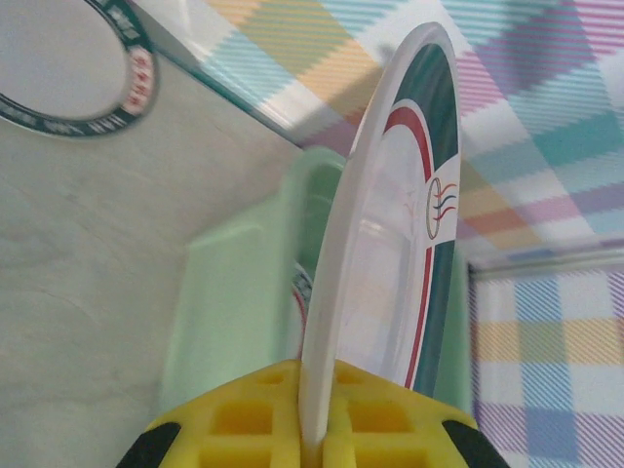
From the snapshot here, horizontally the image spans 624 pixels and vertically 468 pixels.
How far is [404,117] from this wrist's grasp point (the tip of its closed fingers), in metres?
0.091

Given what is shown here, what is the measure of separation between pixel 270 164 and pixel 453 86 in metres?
0.374

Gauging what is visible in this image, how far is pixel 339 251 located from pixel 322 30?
0.395 meters

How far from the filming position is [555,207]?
2.125ft

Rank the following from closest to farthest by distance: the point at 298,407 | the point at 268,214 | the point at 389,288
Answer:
the point at 298,407 < the point at 389,288 < the point at 268,214

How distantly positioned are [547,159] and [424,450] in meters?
0.595

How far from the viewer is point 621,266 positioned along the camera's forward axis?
743 millimetres

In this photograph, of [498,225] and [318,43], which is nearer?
[318,43]

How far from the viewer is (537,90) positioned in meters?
0.426

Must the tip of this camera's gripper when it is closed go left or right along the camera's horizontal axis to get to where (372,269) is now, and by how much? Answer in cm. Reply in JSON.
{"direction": "right", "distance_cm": 2.6}

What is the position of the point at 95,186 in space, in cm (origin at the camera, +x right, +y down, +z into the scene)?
(-19.2, -4.4, 34.6)

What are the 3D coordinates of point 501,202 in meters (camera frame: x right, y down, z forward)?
(0.336, -0.057, 0.655)

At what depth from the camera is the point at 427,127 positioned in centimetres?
15.5

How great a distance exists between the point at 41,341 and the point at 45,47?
0.838 feet

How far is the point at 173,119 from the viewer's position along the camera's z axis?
16.36 inches

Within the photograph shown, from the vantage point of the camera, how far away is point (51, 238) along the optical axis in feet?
1.027

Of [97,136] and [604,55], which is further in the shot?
[604,55]

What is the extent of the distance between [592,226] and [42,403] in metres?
0.841

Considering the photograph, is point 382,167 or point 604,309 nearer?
point 382,167

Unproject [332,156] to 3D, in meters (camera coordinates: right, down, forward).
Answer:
(0.020, -0.059, 0.287)

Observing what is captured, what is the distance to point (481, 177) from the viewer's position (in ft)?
1.953

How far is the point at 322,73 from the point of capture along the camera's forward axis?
446mm

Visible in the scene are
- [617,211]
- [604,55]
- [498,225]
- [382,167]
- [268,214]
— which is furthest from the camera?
[498,225]

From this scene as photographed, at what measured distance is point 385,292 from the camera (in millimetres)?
167

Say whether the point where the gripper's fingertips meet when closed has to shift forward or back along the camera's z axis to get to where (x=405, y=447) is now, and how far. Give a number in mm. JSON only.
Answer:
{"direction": "back", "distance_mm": 36}

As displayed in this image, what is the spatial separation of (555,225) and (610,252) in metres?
0.154

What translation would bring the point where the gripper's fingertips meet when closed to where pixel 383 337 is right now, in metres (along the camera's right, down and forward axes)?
(0.033, 0.010, 0.076)
